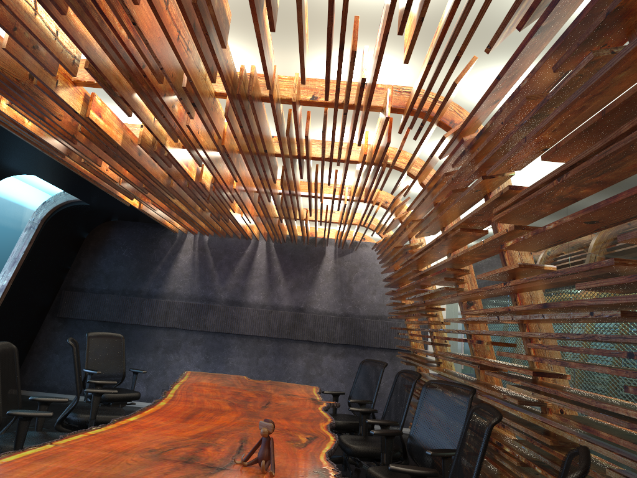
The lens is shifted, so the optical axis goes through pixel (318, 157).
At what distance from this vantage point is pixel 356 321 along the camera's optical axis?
9.49m

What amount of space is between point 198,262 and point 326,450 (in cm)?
674

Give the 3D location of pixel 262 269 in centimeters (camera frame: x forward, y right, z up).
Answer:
(977, -101, -201)

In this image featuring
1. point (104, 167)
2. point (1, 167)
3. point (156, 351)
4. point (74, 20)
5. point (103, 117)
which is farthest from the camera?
point (156, 351)

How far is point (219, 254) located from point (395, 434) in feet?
19.8

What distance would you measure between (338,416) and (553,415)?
4037 mm

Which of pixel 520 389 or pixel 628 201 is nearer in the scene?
pixel 628 201

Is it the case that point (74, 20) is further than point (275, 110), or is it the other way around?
point (275, 110)

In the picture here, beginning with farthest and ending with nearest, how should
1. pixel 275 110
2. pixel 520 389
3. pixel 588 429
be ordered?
1. pixel 275 110
2. pixel 520 389
3. pixel 588 429

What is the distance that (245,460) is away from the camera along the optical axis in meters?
2.93

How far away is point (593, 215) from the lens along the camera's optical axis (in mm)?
2153

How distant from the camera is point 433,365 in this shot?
6.24 meters

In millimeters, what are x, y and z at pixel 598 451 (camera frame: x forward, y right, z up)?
(2352, 1206, -1269)

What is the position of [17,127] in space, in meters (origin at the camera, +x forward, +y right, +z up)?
(4.55, -2.51, 0.24)

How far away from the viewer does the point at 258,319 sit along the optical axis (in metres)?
9.49

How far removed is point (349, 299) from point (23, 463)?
24.2 ft

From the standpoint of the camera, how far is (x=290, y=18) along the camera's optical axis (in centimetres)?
377

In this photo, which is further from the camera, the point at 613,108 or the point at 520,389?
the point at 520,389

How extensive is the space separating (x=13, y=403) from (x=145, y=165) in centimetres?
230

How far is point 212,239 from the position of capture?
32.6 feet

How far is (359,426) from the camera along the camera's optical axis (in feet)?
19.7

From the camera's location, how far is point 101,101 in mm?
4330

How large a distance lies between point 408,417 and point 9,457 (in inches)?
300
